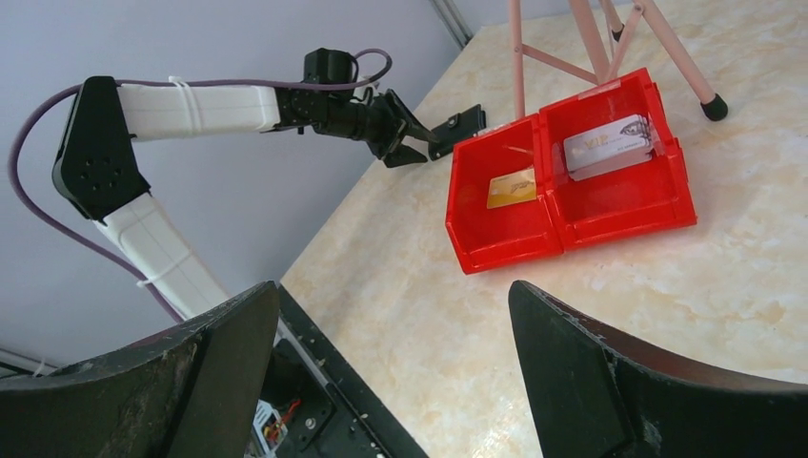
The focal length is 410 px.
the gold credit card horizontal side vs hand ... right
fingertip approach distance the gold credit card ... 0.327 m
